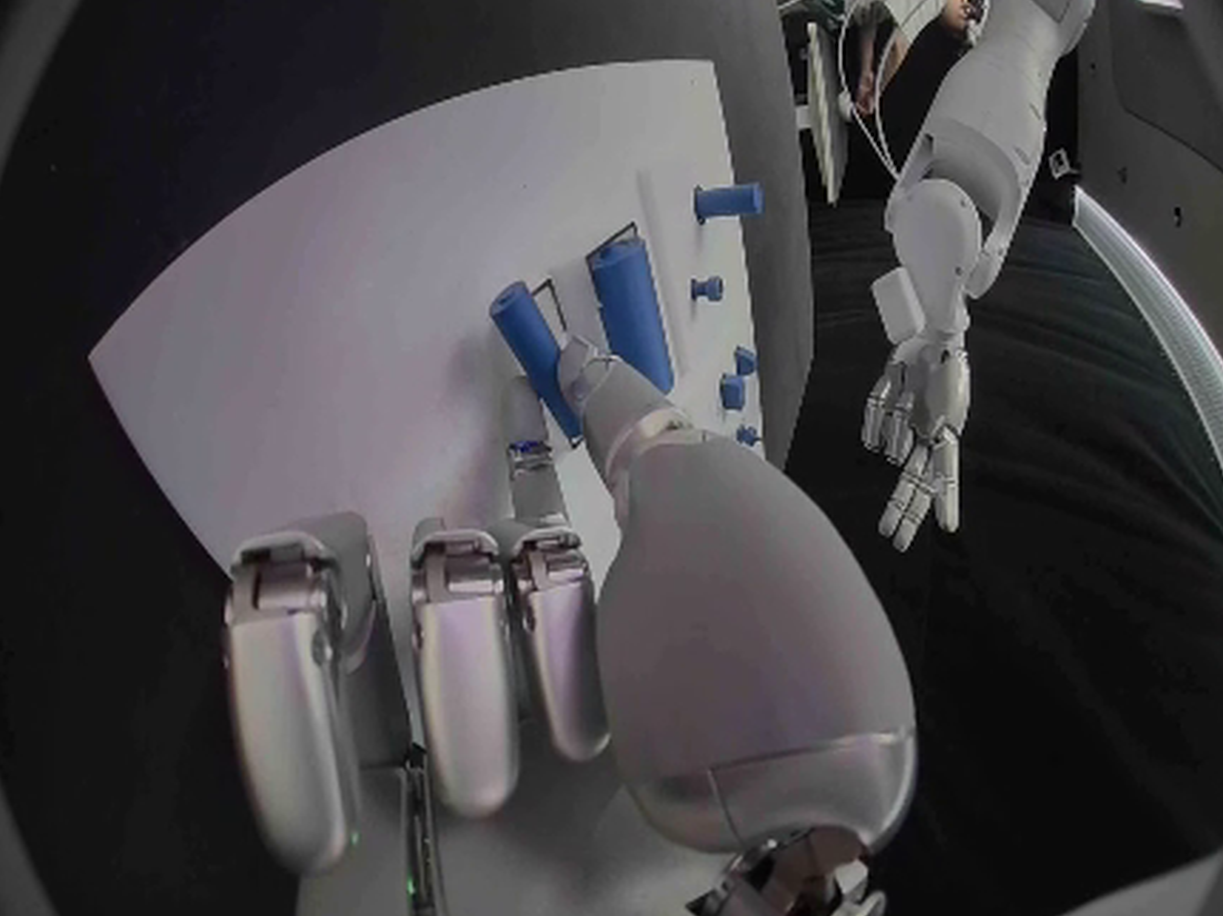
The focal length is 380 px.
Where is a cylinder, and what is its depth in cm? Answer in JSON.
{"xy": [621, 274], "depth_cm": 14.9}
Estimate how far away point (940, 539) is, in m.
0.720
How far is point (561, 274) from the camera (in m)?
0.158
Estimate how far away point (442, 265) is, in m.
0.115
